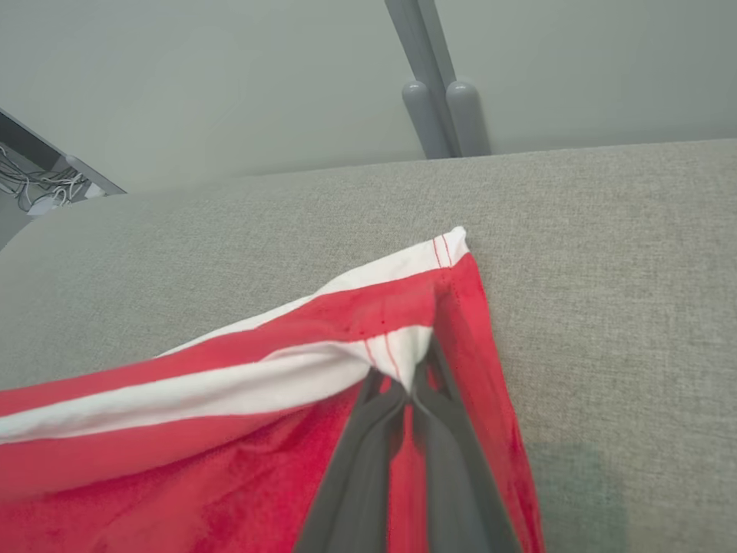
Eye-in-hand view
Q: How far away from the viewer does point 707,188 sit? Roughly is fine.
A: approximately 162 mm
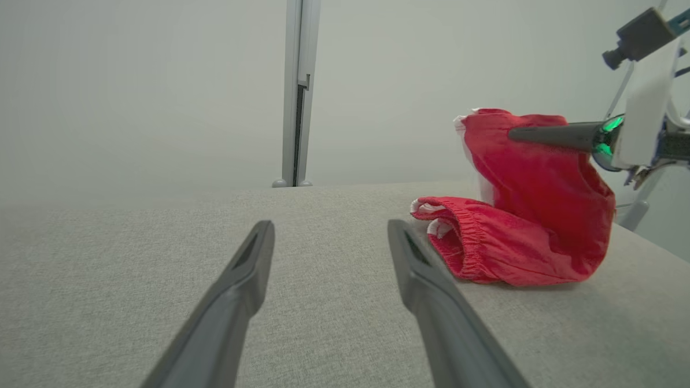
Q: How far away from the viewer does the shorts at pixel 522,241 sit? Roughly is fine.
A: approximately 267 mm
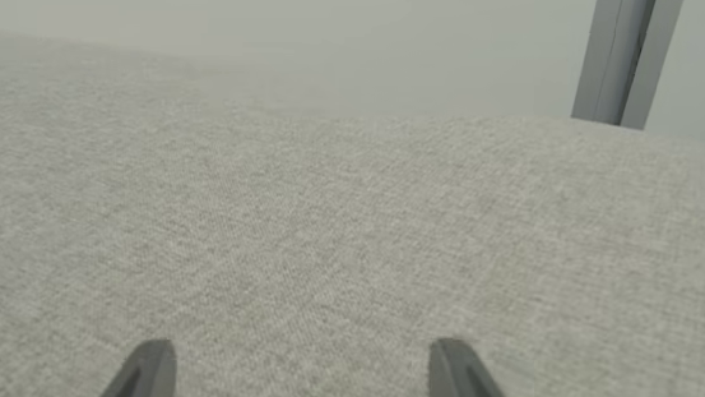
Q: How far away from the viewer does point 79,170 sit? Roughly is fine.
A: approximately 188 mm
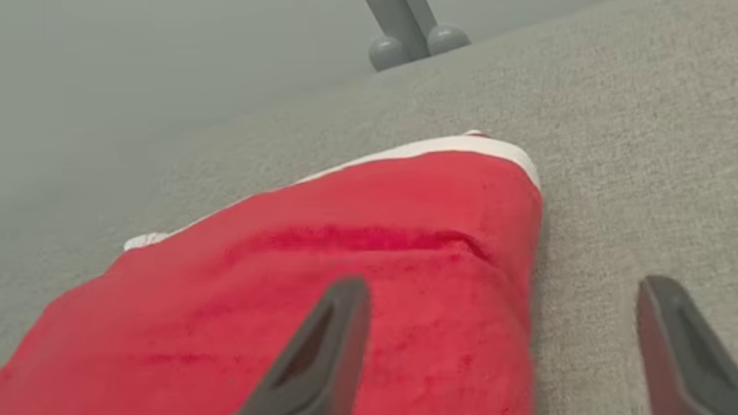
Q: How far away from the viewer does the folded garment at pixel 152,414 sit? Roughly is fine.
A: approximately 157 mm
